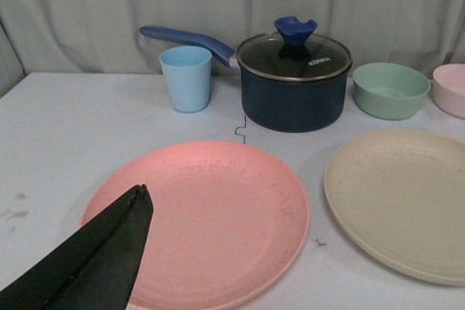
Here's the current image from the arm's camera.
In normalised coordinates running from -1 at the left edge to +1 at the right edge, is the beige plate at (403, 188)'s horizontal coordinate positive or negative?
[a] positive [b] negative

[a]

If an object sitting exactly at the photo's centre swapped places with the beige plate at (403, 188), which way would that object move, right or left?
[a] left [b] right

[b]

